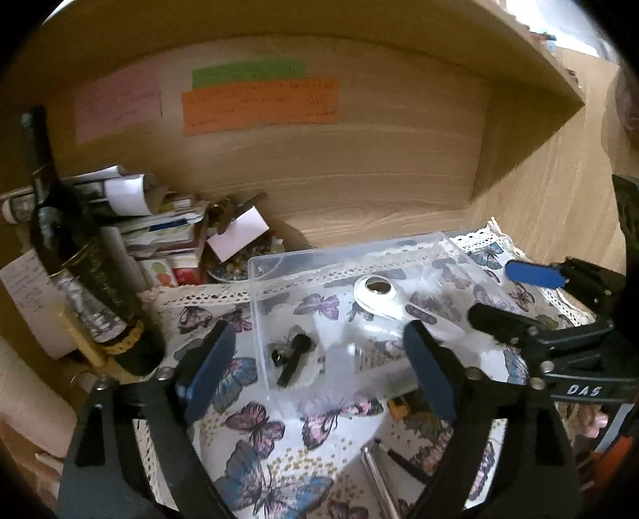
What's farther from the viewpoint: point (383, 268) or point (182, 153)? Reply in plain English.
Point (383, 268) is the farther one.
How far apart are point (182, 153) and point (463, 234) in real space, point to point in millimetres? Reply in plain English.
It's about 489 millimeters.
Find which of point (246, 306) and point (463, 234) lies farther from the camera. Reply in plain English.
Looks like point (463, 234).
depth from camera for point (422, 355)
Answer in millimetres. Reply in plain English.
Maybe 90 millimeters.
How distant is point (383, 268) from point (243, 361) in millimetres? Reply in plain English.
Close to 236 millimeters.
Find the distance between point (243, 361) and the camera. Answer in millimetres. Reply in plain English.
It's roughly 228 millimeters from the lens.
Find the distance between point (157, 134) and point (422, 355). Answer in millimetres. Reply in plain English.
Roughly 355 millimeters.
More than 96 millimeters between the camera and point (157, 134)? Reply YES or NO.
YES.
